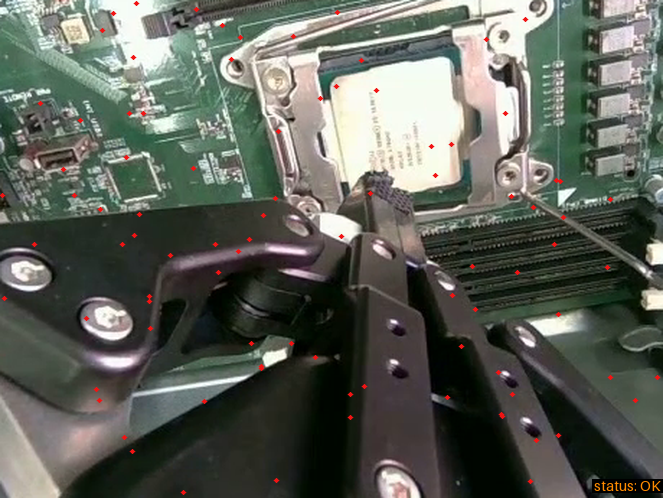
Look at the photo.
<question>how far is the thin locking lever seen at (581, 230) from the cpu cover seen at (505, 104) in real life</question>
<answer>about 64 mm</answer>
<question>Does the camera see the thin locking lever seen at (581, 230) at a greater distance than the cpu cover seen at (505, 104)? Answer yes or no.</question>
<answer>yes</answer>
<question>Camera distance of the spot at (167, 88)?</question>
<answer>about 181 mm</answer>
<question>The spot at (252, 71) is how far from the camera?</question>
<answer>about 176 mm</answer>
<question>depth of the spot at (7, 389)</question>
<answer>about 70 mm</answer>
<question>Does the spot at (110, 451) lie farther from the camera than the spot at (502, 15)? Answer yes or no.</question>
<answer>no</answer>
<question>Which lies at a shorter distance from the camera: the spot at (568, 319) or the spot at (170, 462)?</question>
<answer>the spot at (170, 462)</answer>
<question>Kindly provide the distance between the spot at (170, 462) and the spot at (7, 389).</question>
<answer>about 24 mm</answer>
